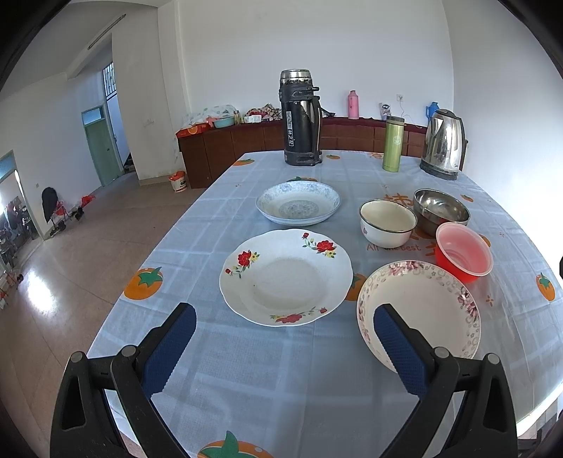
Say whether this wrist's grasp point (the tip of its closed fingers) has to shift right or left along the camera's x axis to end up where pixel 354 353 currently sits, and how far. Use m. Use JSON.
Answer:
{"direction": "right", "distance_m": 0.081}

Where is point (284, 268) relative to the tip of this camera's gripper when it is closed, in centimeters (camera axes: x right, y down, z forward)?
(0.2, 0.5, 19.7)

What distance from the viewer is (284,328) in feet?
0.820

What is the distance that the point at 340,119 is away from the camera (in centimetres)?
213.2

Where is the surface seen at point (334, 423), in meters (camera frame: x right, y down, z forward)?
(0.050, 0.177, 0.153)

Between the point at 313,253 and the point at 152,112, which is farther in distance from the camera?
the point at 152,112

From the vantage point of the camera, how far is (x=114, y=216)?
254.5cm

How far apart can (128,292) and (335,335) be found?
0.346m

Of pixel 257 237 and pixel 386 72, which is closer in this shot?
pixel 257 237

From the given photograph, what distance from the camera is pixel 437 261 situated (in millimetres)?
271

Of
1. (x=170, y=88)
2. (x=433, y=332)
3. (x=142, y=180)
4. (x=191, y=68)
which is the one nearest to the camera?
(x=433, y=332)

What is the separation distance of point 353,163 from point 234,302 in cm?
64.1

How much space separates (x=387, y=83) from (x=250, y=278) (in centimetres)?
282.2

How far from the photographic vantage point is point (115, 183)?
410.4 centimetres

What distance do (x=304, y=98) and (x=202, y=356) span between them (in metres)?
0.682

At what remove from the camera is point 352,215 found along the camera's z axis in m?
0.432

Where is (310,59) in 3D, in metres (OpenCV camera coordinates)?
(0.322, -2.188, 1.888)

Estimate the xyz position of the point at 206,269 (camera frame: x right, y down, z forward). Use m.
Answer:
(-0.127, 0.044, 0.342)

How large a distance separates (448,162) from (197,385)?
2.926 feet

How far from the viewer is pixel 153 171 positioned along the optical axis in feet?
10.538

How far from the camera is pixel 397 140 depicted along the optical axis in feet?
1.848

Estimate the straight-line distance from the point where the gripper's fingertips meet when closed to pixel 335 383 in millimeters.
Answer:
138

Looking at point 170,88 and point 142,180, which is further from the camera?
point 142,180

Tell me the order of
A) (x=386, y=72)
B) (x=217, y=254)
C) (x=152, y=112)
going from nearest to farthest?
1. (x=217, y=254)
2. (x=386, y=72)
3. (x=152, y=112)

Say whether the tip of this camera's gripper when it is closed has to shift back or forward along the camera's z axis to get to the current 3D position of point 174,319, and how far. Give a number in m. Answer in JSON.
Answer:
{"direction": "back", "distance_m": 0.045}

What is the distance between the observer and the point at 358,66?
5.951 feet

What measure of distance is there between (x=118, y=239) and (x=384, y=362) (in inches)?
109.62
